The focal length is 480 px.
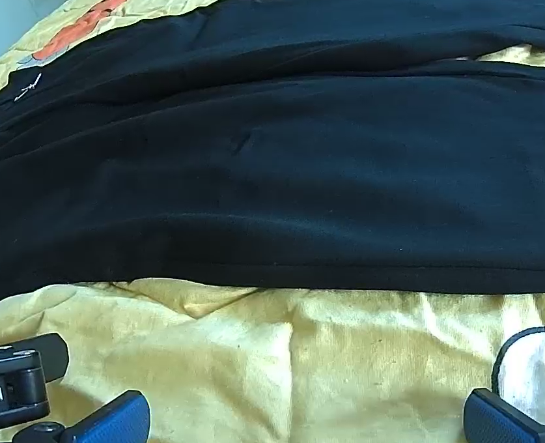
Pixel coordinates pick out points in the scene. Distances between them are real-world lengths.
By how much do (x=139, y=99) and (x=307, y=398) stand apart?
236mm

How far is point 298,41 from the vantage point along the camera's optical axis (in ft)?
0.974

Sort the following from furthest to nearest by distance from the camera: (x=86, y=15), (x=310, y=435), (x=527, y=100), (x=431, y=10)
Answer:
(x=86, y=15) > (x=431, y=10) > (x=527, y=100) > (x=310, y=435)

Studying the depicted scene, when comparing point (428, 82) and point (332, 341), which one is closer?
point (332, 341)

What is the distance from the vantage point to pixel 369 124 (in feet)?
0.778

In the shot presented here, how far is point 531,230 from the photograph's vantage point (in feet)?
0.585

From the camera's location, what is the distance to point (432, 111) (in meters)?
0.233

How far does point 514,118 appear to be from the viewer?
21.8 cm

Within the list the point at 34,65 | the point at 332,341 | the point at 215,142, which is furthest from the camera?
the point at 34,65

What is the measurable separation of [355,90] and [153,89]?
135 mm

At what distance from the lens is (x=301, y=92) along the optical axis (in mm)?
272

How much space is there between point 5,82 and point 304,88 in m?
0.425

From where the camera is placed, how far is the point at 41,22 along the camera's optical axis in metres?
0.714

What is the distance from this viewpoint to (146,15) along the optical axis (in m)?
0.515

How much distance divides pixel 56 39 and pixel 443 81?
1.736ft

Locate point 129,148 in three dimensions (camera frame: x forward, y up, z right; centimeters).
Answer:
(28.1, 4.5, -8.5)

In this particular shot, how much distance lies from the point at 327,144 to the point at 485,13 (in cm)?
18.1

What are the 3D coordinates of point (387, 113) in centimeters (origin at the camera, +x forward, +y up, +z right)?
(23.9, 5.6, 5.7)

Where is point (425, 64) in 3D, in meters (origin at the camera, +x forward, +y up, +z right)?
(0.273, 0.097, 0.090)

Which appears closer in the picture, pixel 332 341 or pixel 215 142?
pixel 332 341

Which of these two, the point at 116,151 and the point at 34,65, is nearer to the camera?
the point at 116,151

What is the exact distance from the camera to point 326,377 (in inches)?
6.59

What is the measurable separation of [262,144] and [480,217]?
0.115m
